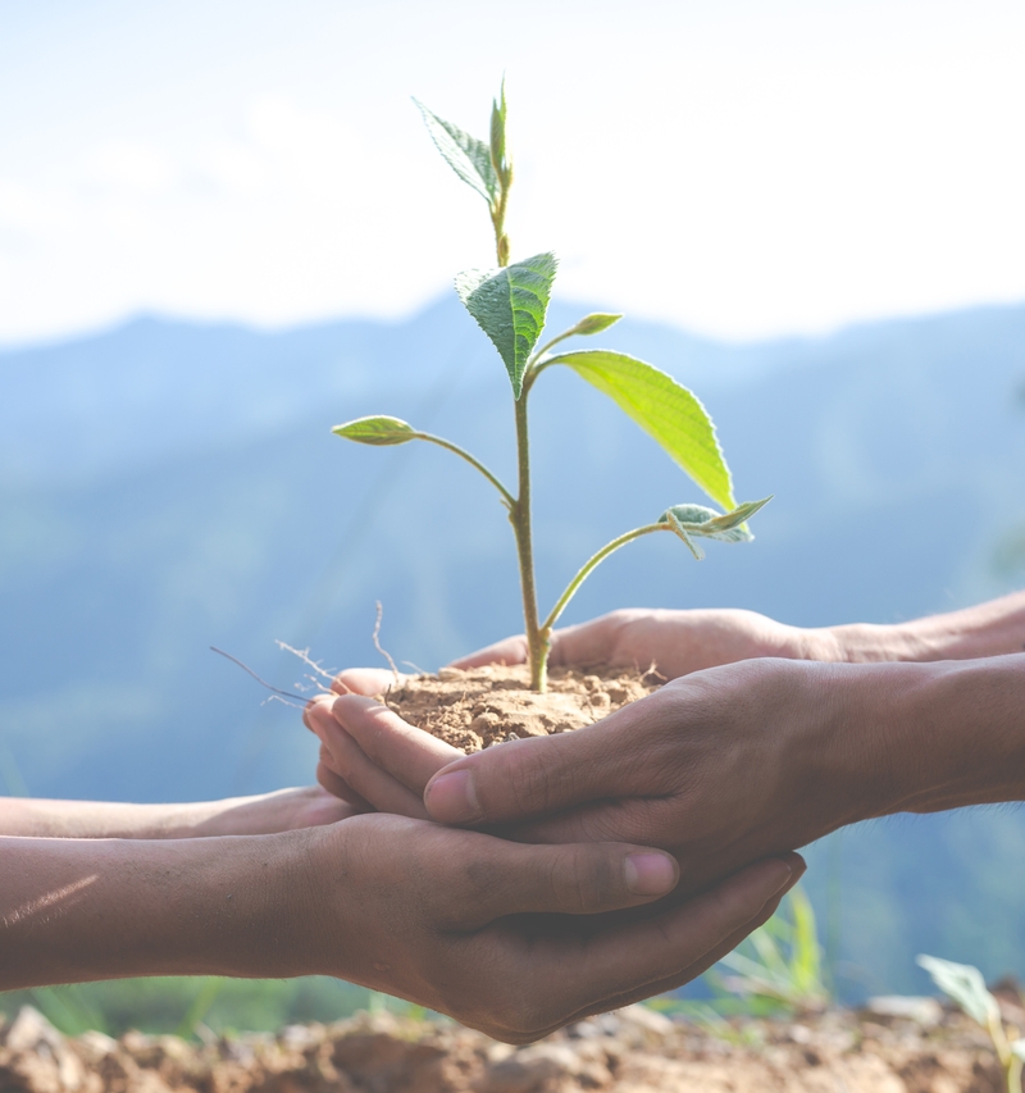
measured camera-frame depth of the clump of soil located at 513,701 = 0.47 meters.
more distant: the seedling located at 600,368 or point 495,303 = The seedling located at 600,368.
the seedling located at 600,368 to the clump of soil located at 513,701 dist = 0.12 meters.
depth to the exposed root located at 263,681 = 0.48 meters.
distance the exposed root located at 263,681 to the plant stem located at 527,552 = 0.10 meters.
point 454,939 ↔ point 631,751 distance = 0.07 meters.
